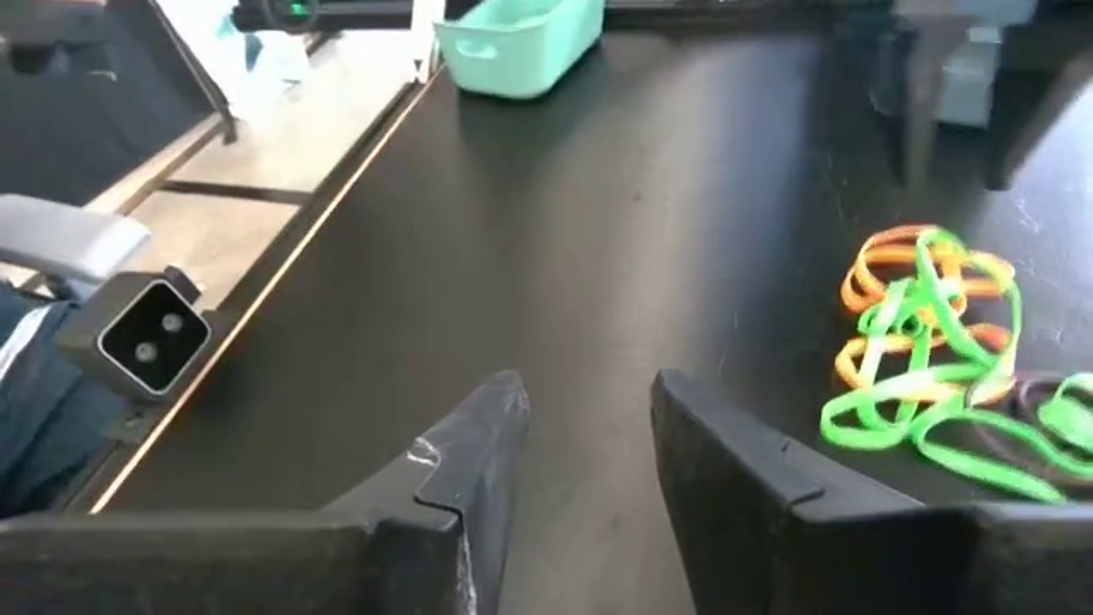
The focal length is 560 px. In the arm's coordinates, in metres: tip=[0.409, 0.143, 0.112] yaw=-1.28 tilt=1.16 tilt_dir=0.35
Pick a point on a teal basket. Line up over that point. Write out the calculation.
Teal basket: pixel (518, 41)
Spot straight below the gripper: (620, 601)
Gap right in the image ≈ -0.038 m
Gap up in the image ≈ 0.351 m
Image right, in the arm's axes = (cos(yaw), sin(yaw)) = (cos(-1.28), sin(-1.28)) = (0.287, -0.958)
Image up, in the arm's axes = (-sin(yaw), cos(yaw)) = (0.958, 0.287)
Move = gap right * image right + gap up * image up = -0.038 * (0.287, -0.958) + 0.351 * (0.958, 0.287) = (0.325, 0.137) m
Goal = tip + move = (0.409, 0.143) + (0.325, 0.137) = (0.734, 0.280) m
Length of the move = sqrt(0.325^2 + 0.137^2) = 0.353 m
Lined up before moving (within 0.02 m)? 0.353 >= 0.02, so no
